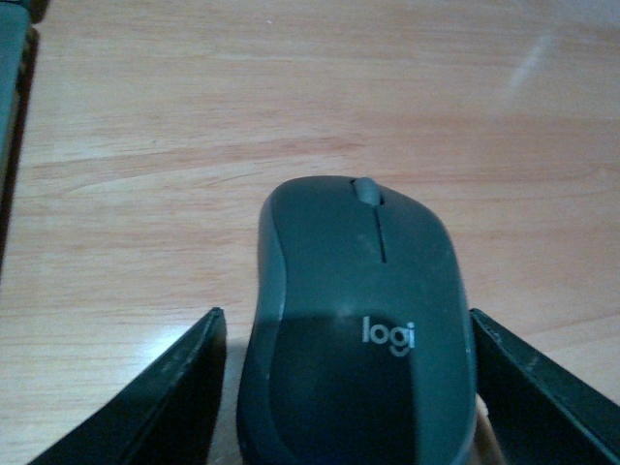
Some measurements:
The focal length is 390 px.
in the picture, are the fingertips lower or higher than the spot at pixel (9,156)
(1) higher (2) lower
2
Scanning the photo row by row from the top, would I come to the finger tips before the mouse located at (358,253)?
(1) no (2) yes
1
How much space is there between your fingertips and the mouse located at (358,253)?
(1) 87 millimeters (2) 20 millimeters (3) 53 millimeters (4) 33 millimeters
2
